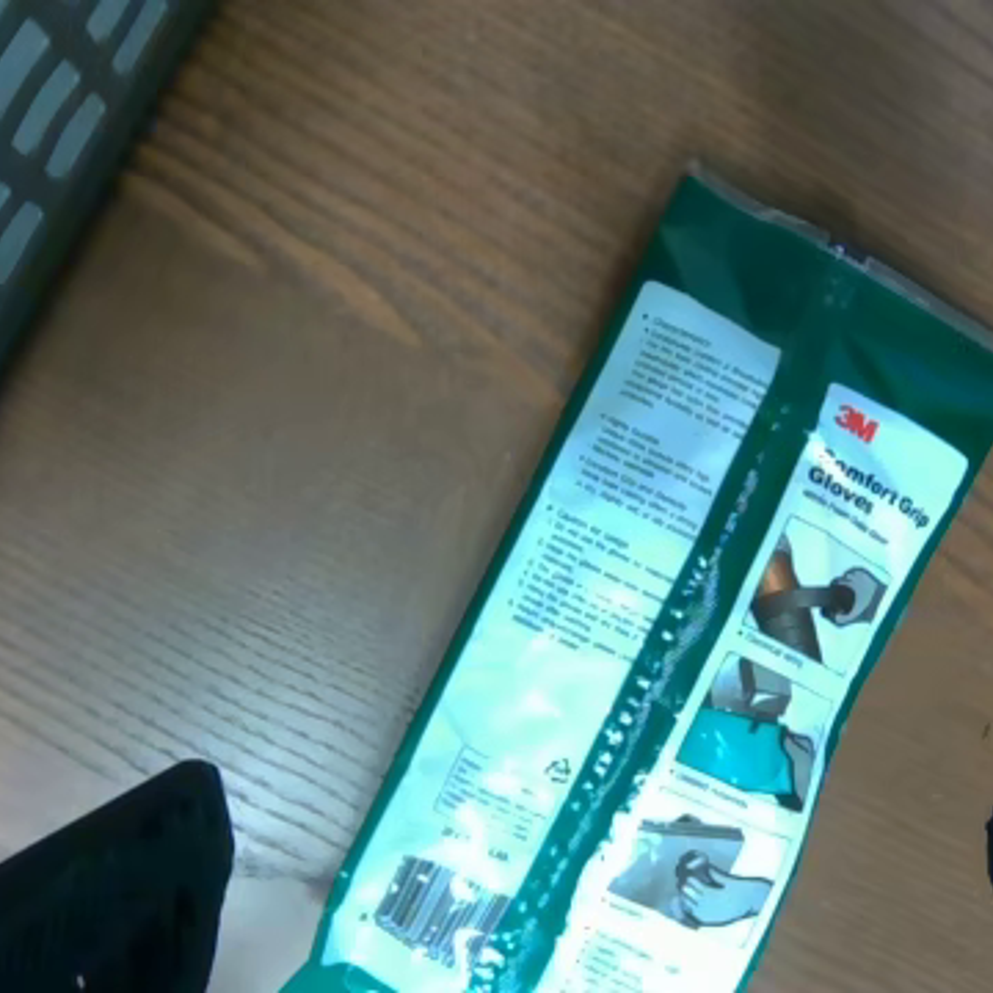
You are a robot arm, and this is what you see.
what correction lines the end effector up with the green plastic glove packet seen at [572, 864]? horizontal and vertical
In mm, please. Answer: 10 mm to the left, then 155 mm down
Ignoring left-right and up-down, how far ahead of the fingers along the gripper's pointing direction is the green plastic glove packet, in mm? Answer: about 131 mm
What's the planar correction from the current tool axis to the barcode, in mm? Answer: 51 mm to the left, then 168 mm down
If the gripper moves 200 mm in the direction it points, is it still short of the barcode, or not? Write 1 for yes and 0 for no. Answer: 0
